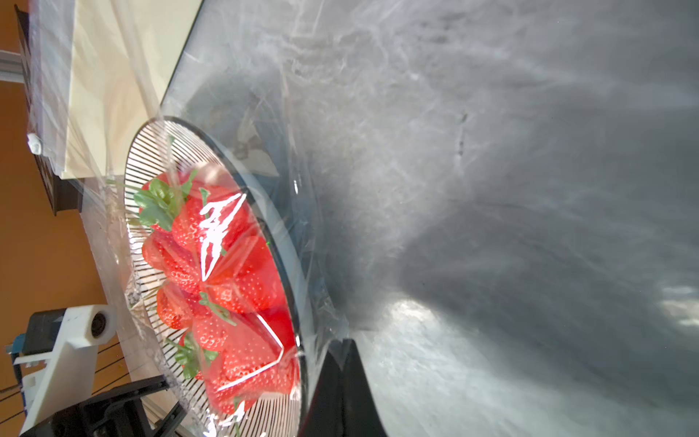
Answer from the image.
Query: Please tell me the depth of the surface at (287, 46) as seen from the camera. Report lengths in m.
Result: 0.125 m.
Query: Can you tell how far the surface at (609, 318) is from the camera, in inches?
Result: 2.9 in.
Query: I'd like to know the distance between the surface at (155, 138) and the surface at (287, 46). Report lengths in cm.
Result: 10.9 cm.
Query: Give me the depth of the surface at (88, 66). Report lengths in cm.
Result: 16.0 cm.
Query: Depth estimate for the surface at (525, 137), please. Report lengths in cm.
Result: 7.7 cm.
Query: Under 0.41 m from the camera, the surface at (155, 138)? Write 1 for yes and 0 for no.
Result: 1
